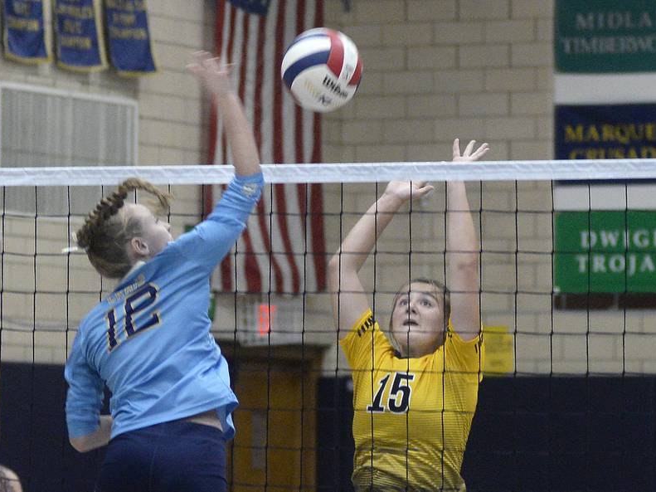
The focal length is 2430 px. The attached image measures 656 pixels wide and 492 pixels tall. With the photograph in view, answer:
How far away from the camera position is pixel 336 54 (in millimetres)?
8665

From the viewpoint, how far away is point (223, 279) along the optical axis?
20.4 m

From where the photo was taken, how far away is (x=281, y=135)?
826 inches

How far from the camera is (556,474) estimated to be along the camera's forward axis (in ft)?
61.5

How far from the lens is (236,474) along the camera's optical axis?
818 inches

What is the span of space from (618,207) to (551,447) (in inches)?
94.4

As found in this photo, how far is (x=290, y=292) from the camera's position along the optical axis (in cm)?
2047

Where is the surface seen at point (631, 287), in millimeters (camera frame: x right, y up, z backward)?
(2588, -354, -20679)

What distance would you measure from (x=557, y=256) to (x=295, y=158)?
245 cm

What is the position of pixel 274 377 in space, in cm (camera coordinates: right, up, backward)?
(-48, -117, -2149)

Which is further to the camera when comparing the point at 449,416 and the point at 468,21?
the point at 468,21

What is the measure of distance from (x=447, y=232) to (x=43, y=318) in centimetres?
1038

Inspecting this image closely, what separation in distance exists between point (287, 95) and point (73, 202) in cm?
290

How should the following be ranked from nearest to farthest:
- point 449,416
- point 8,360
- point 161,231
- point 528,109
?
point 161,231, point 449,416, point 8,360, point 528,109

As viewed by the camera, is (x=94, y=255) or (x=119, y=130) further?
(x=119, y=130)

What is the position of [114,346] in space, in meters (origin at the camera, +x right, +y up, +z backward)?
(-0.57, -0.27, -6.49)

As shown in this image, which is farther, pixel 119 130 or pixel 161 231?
pixel 119 130

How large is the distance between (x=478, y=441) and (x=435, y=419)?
12.1m

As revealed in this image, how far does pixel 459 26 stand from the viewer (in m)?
21.6

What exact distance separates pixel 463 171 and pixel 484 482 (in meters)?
11.2

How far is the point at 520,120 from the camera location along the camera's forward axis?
69.7ft

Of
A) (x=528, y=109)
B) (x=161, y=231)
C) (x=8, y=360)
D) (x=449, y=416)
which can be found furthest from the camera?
(x=528, y=109)

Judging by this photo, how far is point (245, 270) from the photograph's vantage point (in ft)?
67.8
